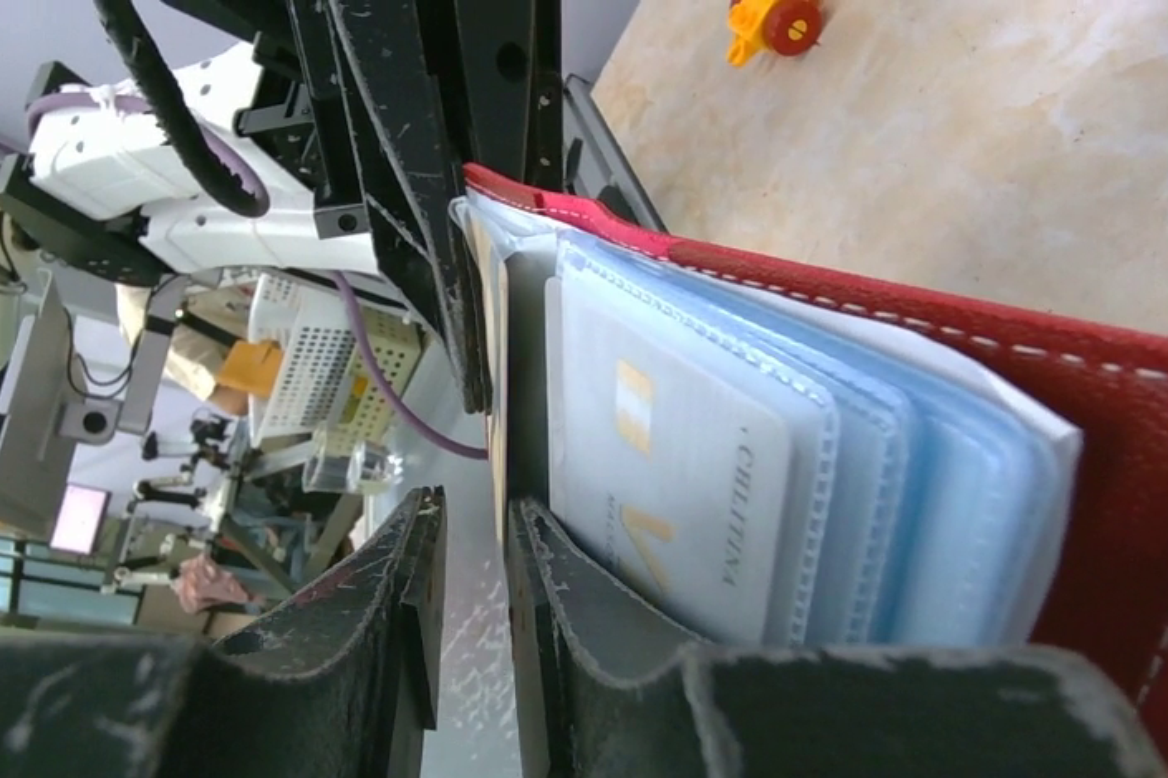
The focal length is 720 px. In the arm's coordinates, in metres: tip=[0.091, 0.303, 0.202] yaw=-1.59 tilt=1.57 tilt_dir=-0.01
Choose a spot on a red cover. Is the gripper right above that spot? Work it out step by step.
Red cover: at (1107, 373)
Where the gripper would land: (1027, 649)
Gap right in the image: about 0.098 m
Gap up in the image: about -0.033 m (as if seen from straight overhead; perspective puts the point's pixel above the landing spot)
Image right, in the arm's axes = (cos(yaw), sin(yaw)) = (cos(-1.59), sin(-1.59)) = (-0.019, -1.000)
Image up, in the arm's axes = (-sin(yaw), cos(yaw)) = (1.000, -0.019)
Move = gap right * image right + gap up * image up = 0.098 * (-0.019, -1.000) + (-0.033) * (1.000, -0.019) = (-0.035, -0.097) m
Goal = tip + move = (0.091, 0.303) + (-0.035, -0.097) = (0.056, 0.206) m
Length of the move = sqrt((-0.035)^2 + (-0.097)^2) = 0.103 m
Lined up (within 0.02 m)? 0.103 >= 0.02, so no
